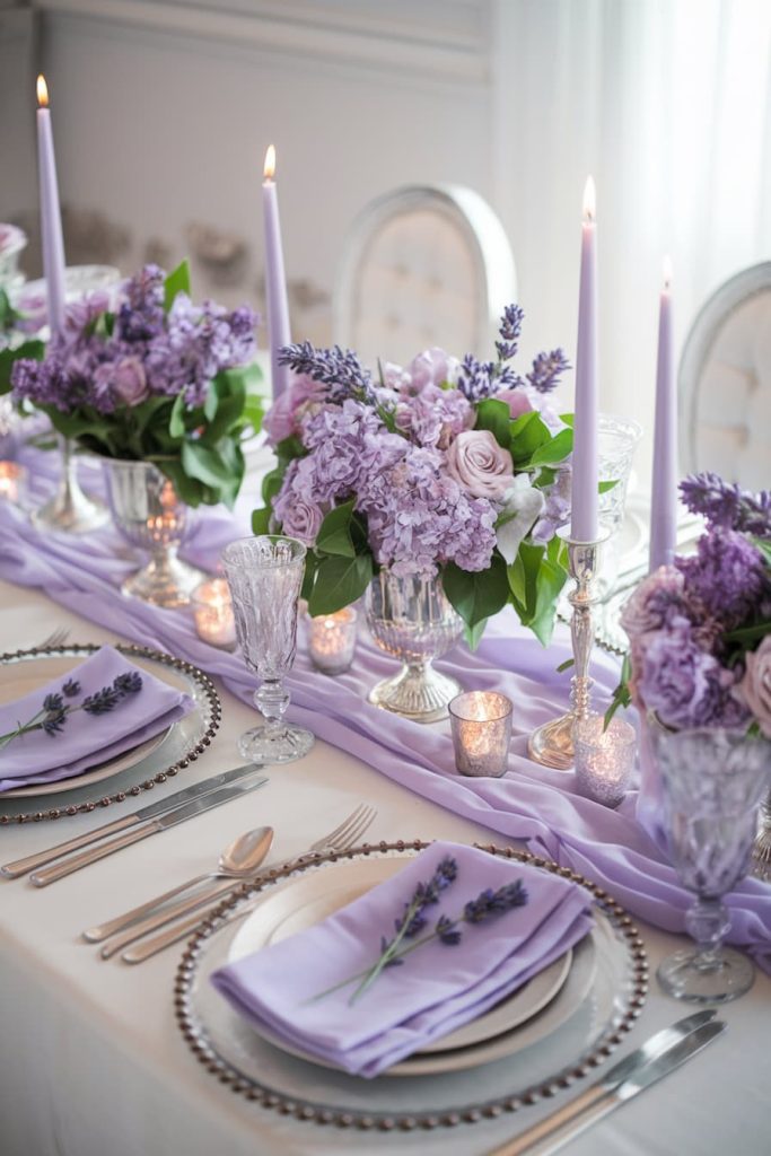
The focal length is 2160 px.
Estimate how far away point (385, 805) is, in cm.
176.2
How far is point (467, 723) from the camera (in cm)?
176.0
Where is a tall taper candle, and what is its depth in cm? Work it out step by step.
Position in the image: (587, 388)
Endpoints: (584, 541), (590, 181)
Size in pixels = √((590 − 584)² + (541 − 181)²) = 360 px
Physical size ≈ 28.2 cm
Depth = focal length × physical size / size in pixels = 2160 × 28.2 / 360 = 169.2 cm
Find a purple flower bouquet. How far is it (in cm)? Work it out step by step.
Position in the image: (425, 476)
Endpoints: (268, 430), (568, 516)
Size in pixels = √((568 − 268)² + (516 − 430)²) = 312 px
Physical size ≈ 26.3 cm
Depth = focal length × physical size / size in pixels = 2160 × 26.3 / 312 = 182.1 cm
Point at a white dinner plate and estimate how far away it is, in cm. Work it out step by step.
Position in the image: (456, 1043)
Endpoints: (262, 904), (554, 1028)
Size in pixels = √((554 − 262)² + (1028 − 904)²) = 317 px
Physical size ≈ 21.8 cm
Depth = focal length × physical size / size in pixels = 2160 × 21.8 / 317 = 148.5 cm
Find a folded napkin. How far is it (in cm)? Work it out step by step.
Position in the image: (423, 971)
Endpoints: (250, 1019), (586, 895)
Size in pixels = √((586 − 250)² + (1019 − 895)²) = 358 px
Physical size ≈ 24.5 cm
Depth = focal length × physical size / size in pixels = 2160 × 24.5 / 358 = 147.8 cm
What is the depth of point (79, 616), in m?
2.186
